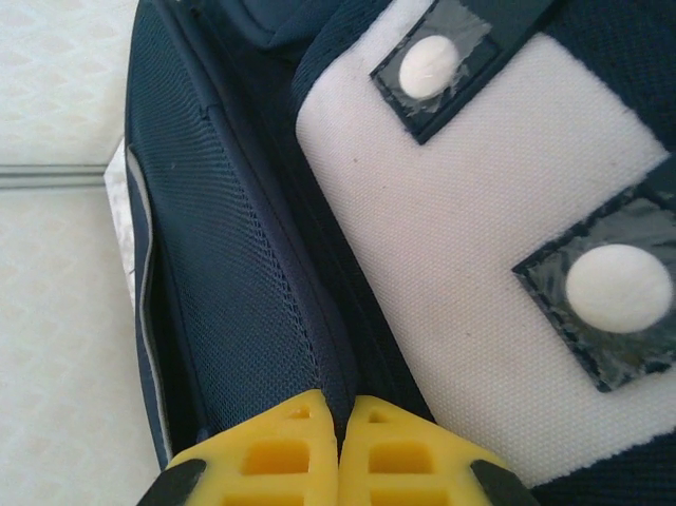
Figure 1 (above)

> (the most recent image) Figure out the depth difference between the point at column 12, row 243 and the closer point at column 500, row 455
0.570 m
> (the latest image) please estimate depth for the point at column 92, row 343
0.687 m
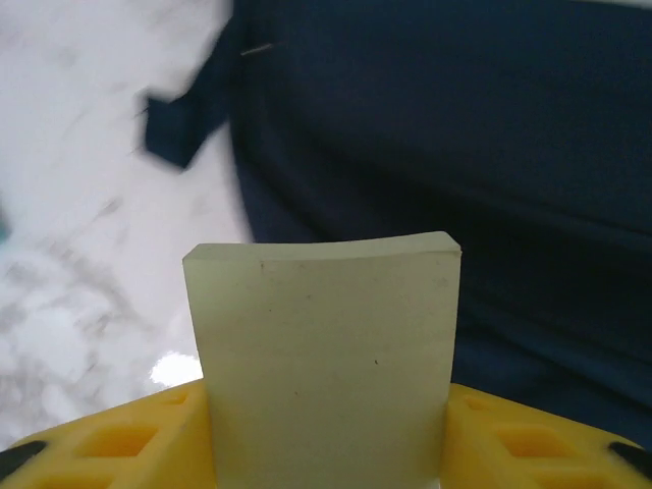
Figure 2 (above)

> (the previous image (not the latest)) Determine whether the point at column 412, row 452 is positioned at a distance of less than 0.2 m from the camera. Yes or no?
Yes
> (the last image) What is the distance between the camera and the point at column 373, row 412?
0.078 m
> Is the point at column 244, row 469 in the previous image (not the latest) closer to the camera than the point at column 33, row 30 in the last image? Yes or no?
Yes
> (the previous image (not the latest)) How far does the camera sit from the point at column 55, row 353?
0.651 m
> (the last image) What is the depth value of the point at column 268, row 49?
0.221 m
